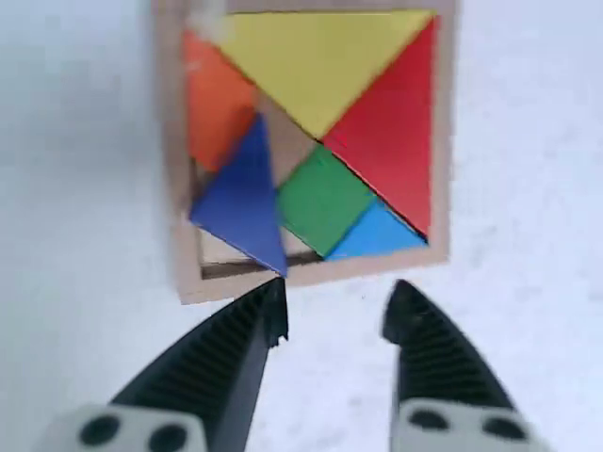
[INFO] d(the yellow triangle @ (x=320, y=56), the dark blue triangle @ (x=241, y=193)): 0.059 m
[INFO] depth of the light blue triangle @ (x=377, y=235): 0.182 m
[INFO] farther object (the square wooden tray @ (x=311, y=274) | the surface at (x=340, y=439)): the surface at (x=340, y=439)
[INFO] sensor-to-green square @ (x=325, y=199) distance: 0.174 m
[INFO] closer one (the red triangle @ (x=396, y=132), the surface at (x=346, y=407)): the red triangle @ (x=396, y=132)
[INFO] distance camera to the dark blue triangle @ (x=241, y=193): 0.165 m
